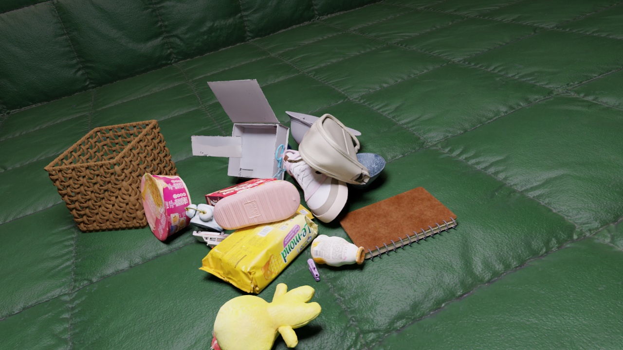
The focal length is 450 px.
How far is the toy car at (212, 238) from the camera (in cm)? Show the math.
Opposite edges: (192, 233), (228, 235)
Actual size ≈ 8.7 cm
Apparent size = sqrt((228 - 192)^2 + (235 - 233)^2) = 36 px
Depth = focal length * actual size / apparent size = 450 * 8.7 / 36 = 108.7 cm
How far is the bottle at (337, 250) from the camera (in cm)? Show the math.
Opposite edges: (311, 247), (364, 256)
Actual size ≈ 11.3 cm
Apparent size = sqrt((364 - 311)^2 + (256 - 247)^2) = 54 px
Depth = focal length * actual size / apparent size = 450 * 11.3 / 54 = 94.2 cm
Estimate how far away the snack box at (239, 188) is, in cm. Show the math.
Opposite edges: (206, 202), (276, 178)
Actual size ≈ 19.4 cm
Apparent size = sqrt((276 - 206)^2 + (202 - 178)^2) = 74 px
Depth = focal length * actual size / apparent size = 450 * 19.4 / 74 = 118.0 cm
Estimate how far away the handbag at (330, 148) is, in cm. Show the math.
Opposite edges: (310, 127), (366, 183)
Actual size ≈ 19.6 cm
Apparent size = sqrt((366 - 310)^2 + (183 - 127)^2) = 79 px
Depth = focal length * actual size / apparent size = 450 * 19.6 / 79 = 111.6 cm
